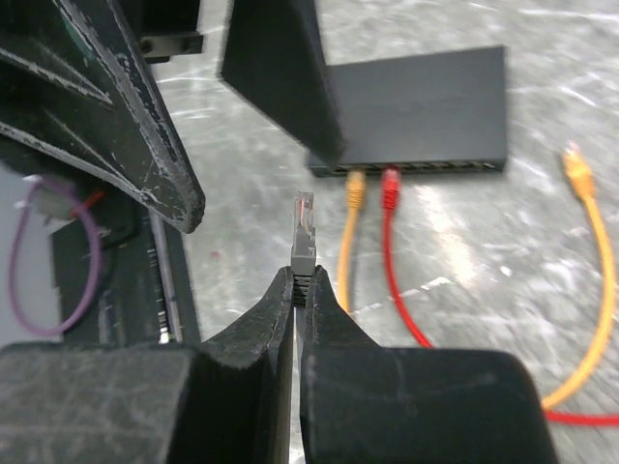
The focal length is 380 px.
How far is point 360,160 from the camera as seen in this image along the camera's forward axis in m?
0.309

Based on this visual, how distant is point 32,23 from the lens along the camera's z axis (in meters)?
0.105

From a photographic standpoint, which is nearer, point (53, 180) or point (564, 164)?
point (564, 164)

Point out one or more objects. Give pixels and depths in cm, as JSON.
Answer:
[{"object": "orange plug", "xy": [356, 188], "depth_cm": 31.0}, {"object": "red plug", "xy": [390, 185], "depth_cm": 30.3}, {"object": "grey plug", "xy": [306, 232], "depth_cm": 13.9}]

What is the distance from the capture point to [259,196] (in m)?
0.359

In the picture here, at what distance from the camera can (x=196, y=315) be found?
0.345 m

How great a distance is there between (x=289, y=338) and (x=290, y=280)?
0.141 ft

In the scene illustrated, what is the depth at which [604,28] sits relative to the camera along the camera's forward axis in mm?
303

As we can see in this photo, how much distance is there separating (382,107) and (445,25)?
112 millimetres

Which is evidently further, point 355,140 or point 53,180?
point 53,180

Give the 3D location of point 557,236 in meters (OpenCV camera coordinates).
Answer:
(0.173, 0.005, 0.272)

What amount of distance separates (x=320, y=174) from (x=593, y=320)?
22.9cm

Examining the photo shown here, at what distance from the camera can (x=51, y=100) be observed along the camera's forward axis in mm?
117

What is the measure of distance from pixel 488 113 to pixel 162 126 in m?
0.261

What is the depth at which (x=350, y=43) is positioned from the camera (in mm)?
376

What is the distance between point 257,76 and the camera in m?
0.165

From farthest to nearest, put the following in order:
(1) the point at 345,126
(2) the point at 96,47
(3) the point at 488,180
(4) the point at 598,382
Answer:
(1) the point at 345,126 → (3) the point at 488,180 → (4) the point at 598,382 → (2) the point at 96,47

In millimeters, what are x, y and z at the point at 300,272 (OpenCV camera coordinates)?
(-6, 15, 138)
